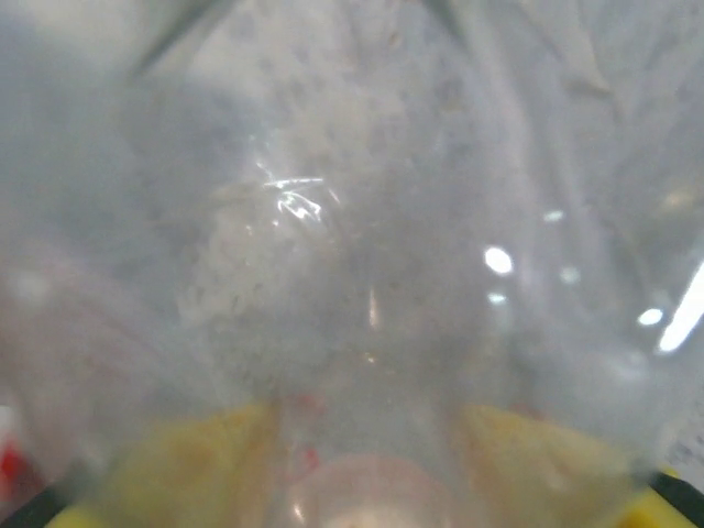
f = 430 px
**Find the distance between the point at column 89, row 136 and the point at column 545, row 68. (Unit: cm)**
roughly 48.0 centimetres

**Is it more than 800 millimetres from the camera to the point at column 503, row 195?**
no

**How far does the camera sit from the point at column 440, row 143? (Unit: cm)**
roughly 50.6 centimetres

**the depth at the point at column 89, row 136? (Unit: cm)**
roughly 38.3 centimetres

